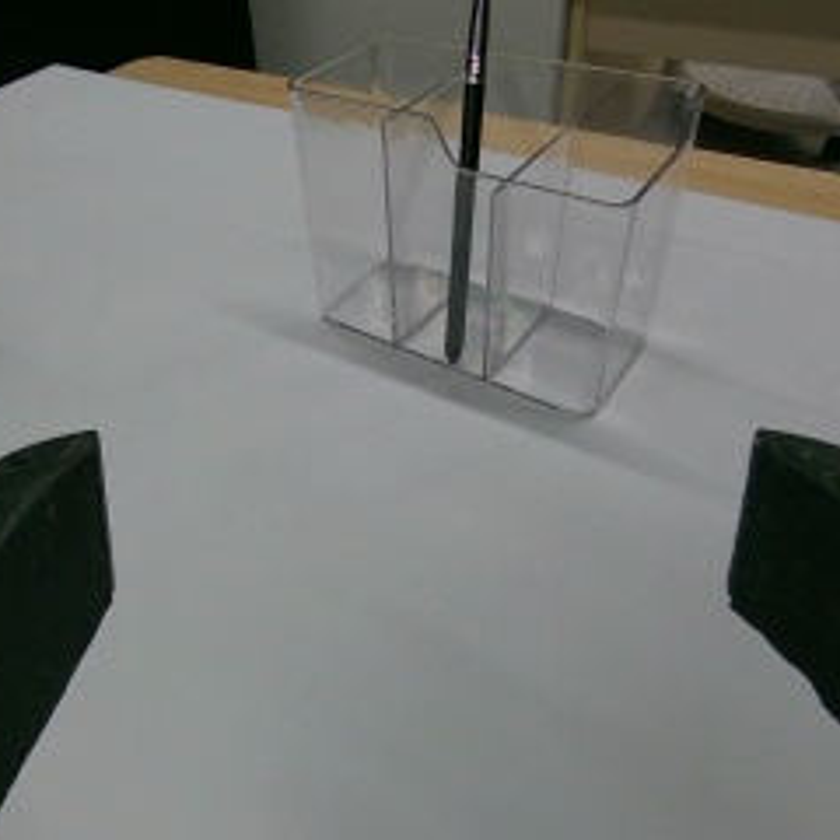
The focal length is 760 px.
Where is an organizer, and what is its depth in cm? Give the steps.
Pixel: (586, 127)
Opposite edges: (434, 358), (505, 58)
Size in pixels = sqrt((505 - 434)^2 + (358 - 58)^2) = 308 px
Real size ≈ 11.2 cm
Depth = focal length * real size / size in pixels = 760 * 11.2 / 308 = 27.6 cm
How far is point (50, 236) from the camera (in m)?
0.409
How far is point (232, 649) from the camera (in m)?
0.220
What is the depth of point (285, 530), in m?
0.251
